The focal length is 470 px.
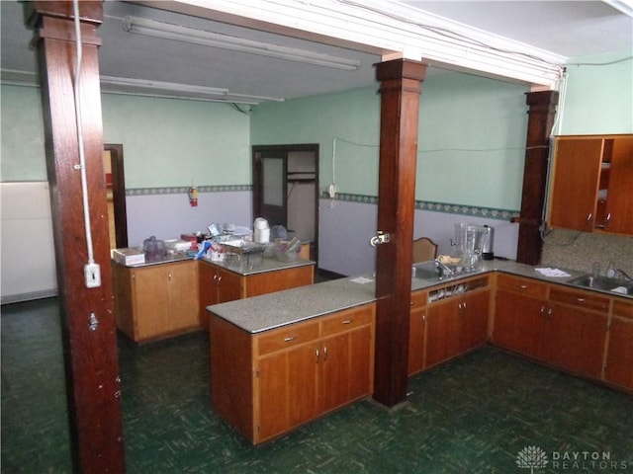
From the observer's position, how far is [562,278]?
4.09m

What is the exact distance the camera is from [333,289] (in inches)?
144

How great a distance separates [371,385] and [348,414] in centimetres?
29

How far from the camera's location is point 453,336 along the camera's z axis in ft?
13.7

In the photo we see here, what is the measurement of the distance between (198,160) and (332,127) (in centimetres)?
231

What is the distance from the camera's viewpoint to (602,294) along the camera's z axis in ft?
12.2

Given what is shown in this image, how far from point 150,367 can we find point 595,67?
469cm

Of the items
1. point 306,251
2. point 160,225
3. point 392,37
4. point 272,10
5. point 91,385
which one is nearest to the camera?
point 91,385

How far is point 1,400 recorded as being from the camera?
360 cm

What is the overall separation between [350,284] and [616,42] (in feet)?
9.25

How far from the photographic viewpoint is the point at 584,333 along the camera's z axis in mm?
3867

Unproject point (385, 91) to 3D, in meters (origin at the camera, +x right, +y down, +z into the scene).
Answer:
(0.46, -0.98, 3.12)

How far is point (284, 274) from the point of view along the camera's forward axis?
4.45 meters

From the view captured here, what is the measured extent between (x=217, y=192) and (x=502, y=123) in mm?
4697

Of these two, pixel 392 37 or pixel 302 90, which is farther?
pixel 302 90

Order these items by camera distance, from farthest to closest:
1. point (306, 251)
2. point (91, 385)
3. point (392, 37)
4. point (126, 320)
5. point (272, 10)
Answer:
1. point (306, 251)
2. point (126, 320)
3. point (392, 37)
4. point (272, 10)
5. point (91, 385)

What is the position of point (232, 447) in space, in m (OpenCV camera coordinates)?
(-0.54, 1.36, 2.99)

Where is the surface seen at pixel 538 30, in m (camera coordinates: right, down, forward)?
(1.58, -1.47, 3.31)

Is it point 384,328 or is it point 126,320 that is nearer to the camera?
point 384,328

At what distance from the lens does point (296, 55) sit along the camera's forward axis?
13.0 ft

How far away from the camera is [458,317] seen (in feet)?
13.8

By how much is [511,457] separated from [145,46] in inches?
160
